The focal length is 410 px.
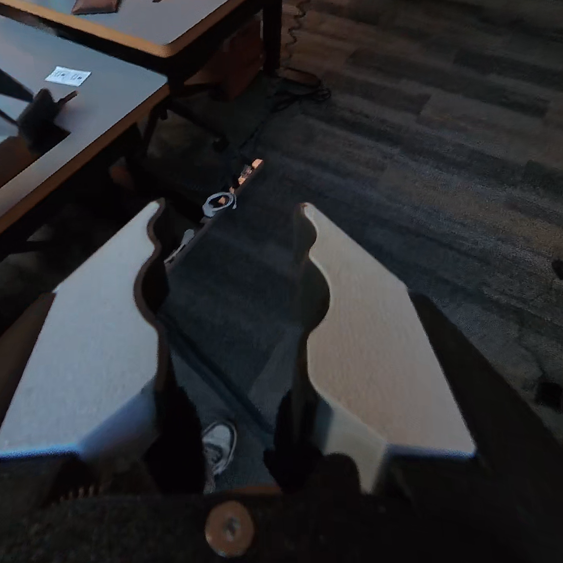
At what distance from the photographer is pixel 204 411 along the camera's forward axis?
4.128 feet

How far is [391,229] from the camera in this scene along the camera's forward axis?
164.4 cm

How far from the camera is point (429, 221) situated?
5.471ft

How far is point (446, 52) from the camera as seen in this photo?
227.6cm

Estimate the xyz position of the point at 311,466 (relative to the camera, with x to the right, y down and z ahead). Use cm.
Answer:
(6.9, 50.6, 119.5)

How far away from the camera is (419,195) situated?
1.735 m

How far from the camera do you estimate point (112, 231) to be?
5.186 feet

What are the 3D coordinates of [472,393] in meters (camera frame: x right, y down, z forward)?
(0.032, 0.019, 0.076)

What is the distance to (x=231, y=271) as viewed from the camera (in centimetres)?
151.4

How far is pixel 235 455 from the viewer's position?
120.3 centimetres

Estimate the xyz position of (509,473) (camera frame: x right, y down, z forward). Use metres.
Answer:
(0.032, 0.027, 0.066)

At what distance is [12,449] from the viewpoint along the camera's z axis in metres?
0.060
